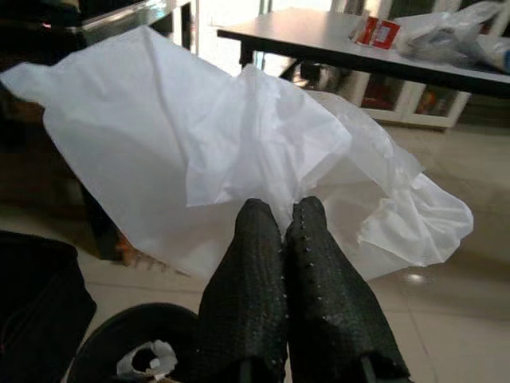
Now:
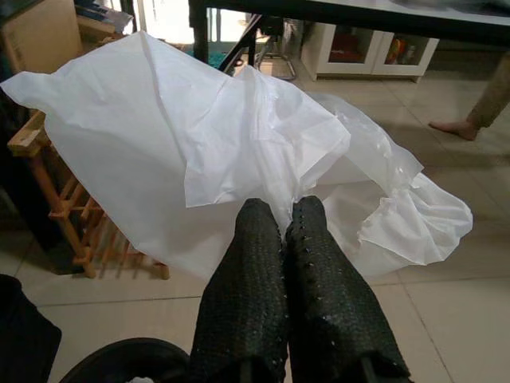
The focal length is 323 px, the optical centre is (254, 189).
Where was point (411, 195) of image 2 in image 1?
moved
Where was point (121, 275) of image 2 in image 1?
[152, 267]
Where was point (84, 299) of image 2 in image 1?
[118, 282]
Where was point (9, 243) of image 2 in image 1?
[65, 229]
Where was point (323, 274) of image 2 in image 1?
on the gripper
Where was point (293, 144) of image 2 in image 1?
moved
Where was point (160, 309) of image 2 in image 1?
[181, 300]
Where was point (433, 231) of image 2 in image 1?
moved
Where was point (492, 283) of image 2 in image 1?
[501, 325]
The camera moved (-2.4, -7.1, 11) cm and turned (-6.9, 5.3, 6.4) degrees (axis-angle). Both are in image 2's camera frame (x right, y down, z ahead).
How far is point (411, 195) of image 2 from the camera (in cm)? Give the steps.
In image 1: it moved, so can't triangulate
Depth by eye ~ 13.4 cm
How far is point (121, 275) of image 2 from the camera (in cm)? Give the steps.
In image 1: (152, 267)
Lens distortion: small
Corrected for the turn = (152, 267) rotated by (6.9, -5.3, -6.4) degrees = (128, 241)
Shift in y = 241 - 275 = -34 px
Pixels from centre = 241 - 189 = 52 px
Depth = (focal length * move down - pixels from centre * move ahead) / shift = (323 * (-7.1) - 52 * 11) / (-34) = (-2293.3 - 572) / (-34) = -2865.3 / (-34) = 84.3 cm
